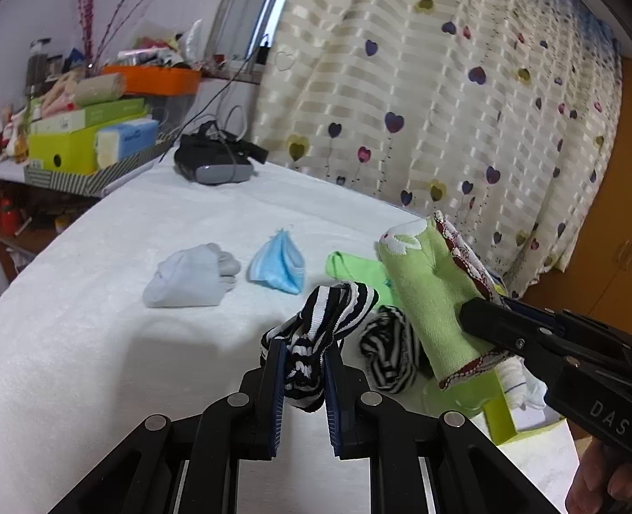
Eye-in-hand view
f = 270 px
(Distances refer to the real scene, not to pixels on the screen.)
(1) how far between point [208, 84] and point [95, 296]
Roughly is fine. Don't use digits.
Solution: seventy-six centimetres
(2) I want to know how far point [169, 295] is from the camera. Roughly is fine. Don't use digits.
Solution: nineteen centimetres
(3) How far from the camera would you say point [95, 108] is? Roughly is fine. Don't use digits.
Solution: thirty-one centimetres
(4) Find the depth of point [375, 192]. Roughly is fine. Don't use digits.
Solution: eighty-five centimetres
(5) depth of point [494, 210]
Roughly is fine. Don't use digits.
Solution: eighty-five centimetres
